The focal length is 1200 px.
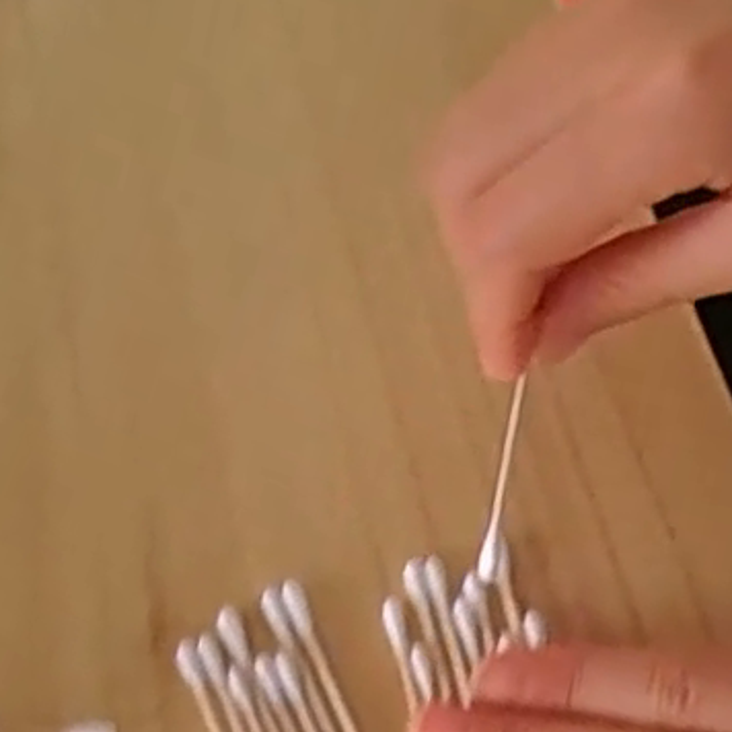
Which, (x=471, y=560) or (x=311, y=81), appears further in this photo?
(x=311, y=81)

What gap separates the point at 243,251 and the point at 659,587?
0.462ft

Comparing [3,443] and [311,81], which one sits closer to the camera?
[3,443]

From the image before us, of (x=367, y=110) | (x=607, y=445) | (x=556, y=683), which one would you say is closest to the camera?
(x=556, y=683)

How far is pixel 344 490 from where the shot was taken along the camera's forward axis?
0.31 meters

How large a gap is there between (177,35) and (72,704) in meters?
0.20

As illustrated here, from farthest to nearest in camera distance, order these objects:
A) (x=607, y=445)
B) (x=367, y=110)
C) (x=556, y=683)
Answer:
(x=367, y=110), (x=607, y=445), (x=556, y=683)

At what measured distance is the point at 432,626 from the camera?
0.959ft

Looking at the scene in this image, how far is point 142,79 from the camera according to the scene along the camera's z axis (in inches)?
13.95

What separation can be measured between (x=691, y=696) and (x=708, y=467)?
6.2cm

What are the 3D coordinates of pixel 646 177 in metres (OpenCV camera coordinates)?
(0.051, -0.034, 0.217)

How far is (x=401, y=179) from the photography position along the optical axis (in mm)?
344

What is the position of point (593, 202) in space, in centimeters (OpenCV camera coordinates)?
(4.2, -3.1, 22.2)

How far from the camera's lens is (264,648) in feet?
0.96

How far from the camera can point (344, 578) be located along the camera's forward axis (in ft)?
0.99

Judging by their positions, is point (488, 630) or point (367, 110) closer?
point (488, 630)

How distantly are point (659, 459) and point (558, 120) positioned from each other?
115 millimetres

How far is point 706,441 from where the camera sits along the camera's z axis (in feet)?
1.02

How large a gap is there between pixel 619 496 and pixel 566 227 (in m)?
0.10

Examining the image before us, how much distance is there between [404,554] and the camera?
30.2 centimetres

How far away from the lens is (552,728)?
27.3cm

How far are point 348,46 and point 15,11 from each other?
0.10 metres

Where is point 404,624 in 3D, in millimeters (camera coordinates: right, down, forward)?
(9, 62, 292)
